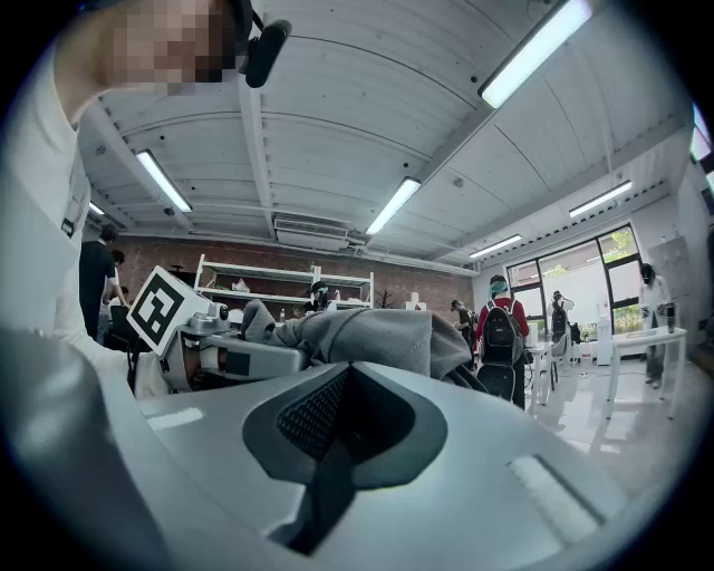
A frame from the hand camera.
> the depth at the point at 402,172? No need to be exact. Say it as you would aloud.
one hundred eighty-two centimetres
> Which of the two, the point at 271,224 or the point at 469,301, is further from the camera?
the point at 469,301
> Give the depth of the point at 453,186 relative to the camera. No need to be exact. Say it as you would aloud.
one hundred ninety-six centimetres
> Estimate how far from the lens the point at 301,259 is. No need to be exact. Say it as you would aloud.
three hundred thirty-four centimetres
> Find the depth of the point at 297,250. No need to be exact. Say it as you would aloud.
three hundred thirty-four centimetres
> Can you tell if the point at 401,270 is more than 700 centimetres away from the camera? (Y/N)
N
